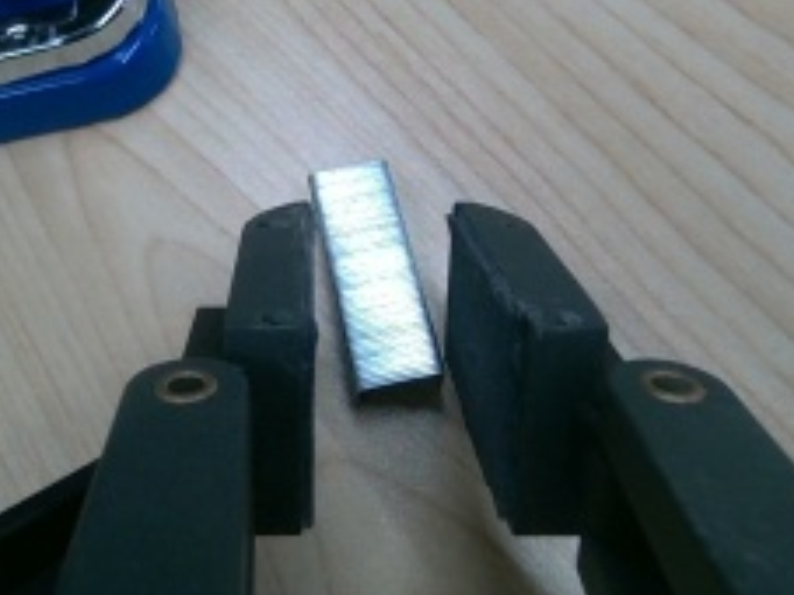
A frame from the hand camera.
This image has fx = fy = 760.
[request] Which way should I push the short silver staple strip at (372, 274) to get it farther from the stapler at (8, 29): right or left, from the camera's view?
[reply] right
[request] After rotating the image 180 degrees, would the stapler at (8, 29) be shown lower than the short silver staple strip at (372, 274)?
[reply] yes
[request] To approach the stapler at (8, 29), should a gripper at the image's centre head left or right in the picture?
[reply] left
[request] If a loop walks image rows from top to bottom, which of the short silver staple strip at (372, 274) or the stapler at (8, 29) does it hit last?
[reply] the short silver staple strip
